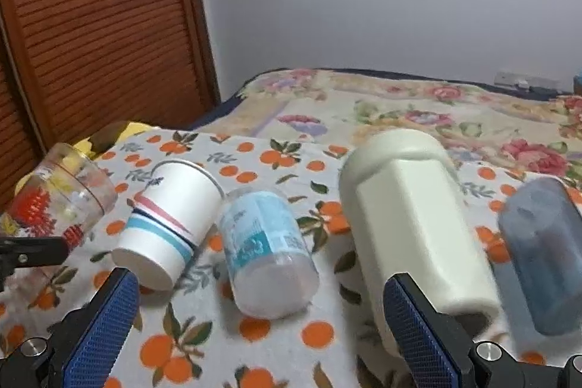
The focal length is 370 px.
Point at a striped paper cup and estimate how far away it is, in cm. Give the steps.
Pixel: (169, 221)
Opposite edges: (133, 202), (201, 245)
Size in the image = sqrt((201 - 133)^2 + (245 - 202)^2) = 80 px
True size: about 5.9 cm
Distance from the camera = focal length * true size / size in the image = 370 * 5.9 / 80 = 27.3 cm
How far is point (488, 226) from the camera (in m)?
0.268
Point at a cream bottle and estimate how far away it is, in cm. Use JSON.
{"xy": [414, 221], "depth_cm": 18.6}
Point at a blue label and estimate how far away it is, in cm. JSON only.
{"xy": [267, 251], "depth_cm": 21.0}
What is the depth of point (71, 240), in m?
0.220
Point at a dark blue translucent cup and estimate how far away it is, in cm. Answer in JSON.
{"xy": [557, 257], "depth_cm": 16.6}
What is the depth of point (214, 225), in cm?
31.8
